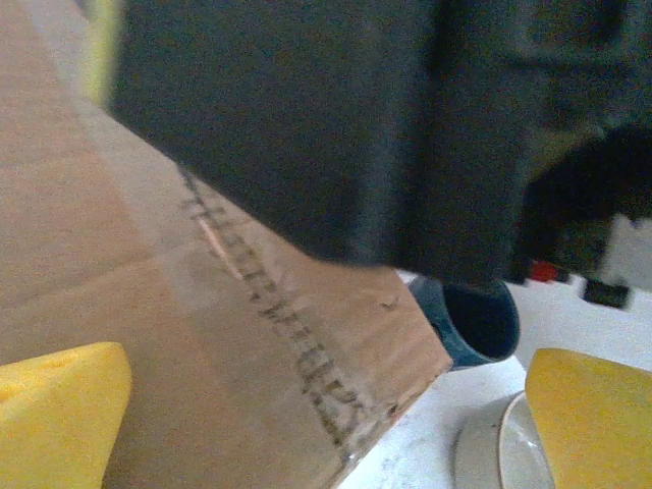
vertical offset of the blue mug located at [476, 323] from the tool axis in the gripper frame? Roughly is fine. down by 7 in
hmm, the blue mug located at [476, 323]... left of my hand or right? right
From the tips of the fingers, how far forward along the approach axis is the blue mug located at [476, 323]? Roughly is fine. around 8 in
